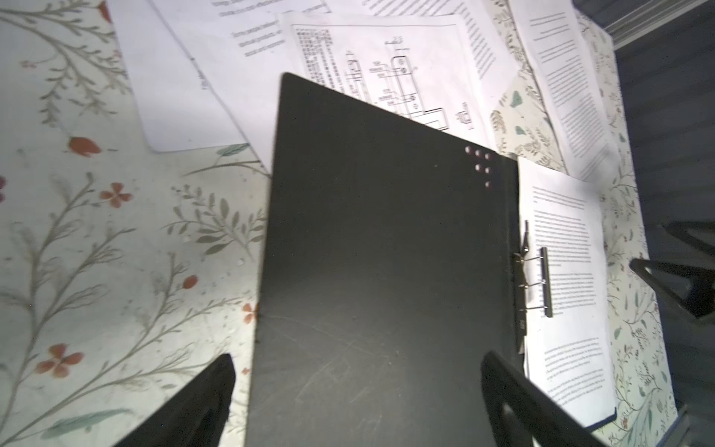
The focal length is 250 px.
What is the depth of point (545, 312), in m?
0.291
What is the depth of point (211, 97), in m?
0.156
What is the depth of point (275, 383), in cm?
15.4
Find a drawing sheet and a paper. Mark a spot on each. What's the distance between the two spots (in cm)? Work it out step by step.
Drawing sheet: pixel (398, 62), depth ≈ 23.3 cm
Paper: pixel (184, 117), depth ≈ 14.9 cm
Offset across the image ≈ 16.2 cm
Depth offset = 23.3 − 14.9 = 8.4 cm
Total distance = √(offset across the image² + depth offset²) = √(16.2² + 8.4²) = 18.2 cm
